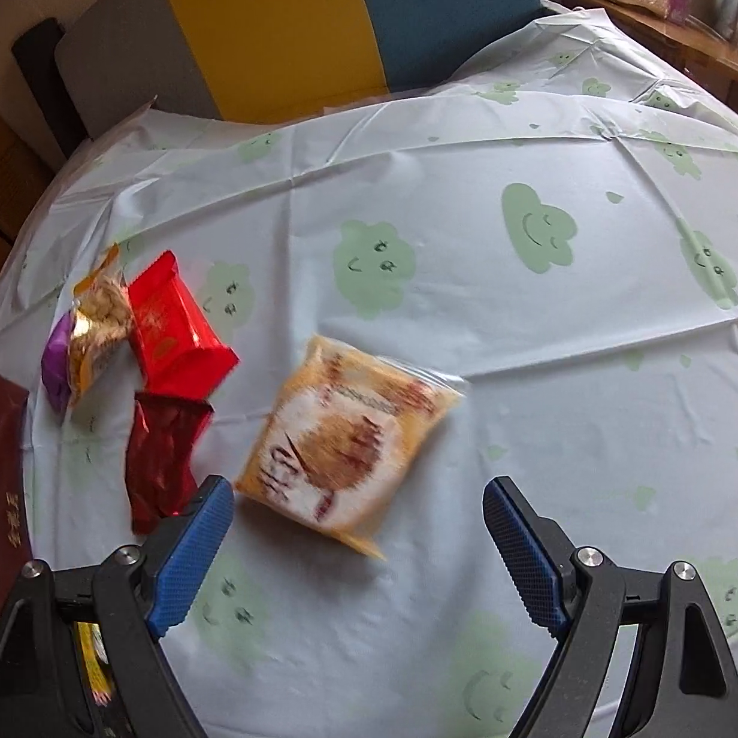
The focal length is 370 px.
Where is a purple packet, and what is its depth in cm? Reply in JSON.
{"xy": [55, 362], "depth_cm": 20.1}
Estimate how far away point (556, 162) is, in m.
0.190
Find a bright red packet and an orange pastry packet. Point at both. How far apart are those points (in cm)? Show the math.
Bright red packet: at (175, 332), depth ≈ 18.5 cm
Orange pastry packet: at (342, 433), depth ≈ 13.7 cm
Offset across the image ≈ 10.6 cm
Depth offset = 18.5 − 13.7 = 4.8 cm
Straight-line distance = √(offset across the image² + depth offset²) = √(10.6² + 4.8²) = 11.6 cm
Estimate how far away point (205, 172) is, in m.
0.269
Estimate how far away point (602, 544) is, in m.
0.115
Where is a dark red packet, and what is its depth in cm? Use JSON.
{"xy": [163, 451], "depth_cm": 15.0}
